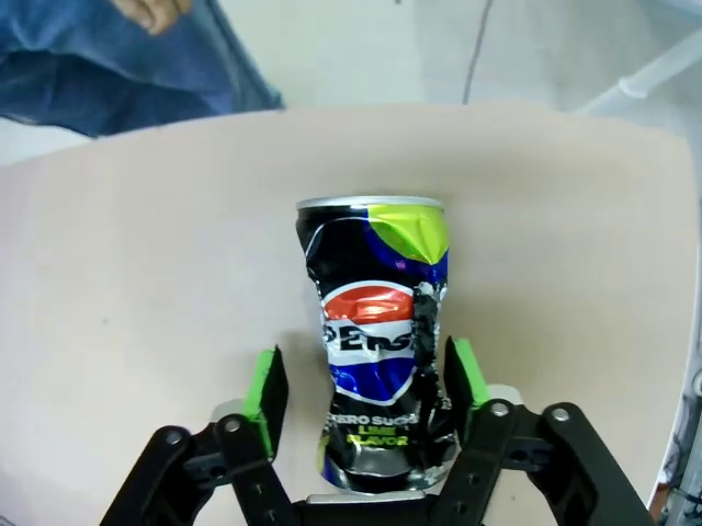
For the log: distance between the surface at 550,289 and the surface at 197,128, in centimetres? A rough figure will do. 17 cm.
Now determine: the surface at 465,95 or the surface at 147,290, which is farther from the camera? The surface at 465,95.
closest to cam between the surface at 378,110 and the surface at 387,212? The surface at 387,212.
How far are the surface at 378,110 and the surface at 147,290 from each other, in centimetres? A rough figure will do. 14 cm.
